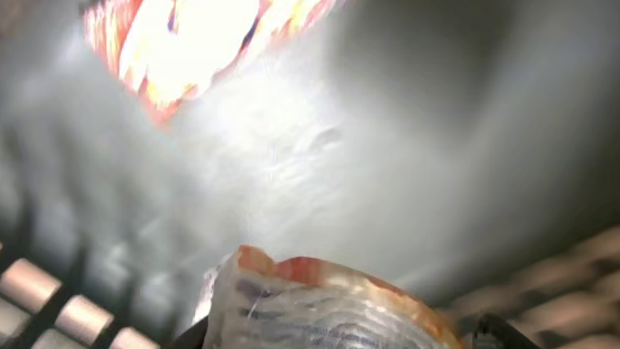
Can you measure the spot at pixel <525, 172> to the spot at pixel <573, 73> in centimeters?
Straight line: 4.7cm.
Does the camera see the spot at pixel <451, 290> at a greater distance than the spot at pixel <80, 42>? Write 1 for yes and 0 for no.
1
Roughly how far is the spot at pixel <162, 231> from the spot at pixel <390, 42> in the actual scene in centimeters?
approx 15.8cm
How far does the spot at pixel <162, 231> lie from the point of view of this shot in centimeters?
23.7cm or so.
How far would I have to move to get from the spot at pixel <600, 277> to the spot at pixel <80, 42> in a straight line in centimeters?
The distance is about 25.2cm.
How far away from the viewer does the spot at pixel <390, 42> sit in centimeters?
16.5cm, roughly.
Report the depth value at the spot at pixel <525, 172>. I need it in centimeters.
That's 18.2cm.
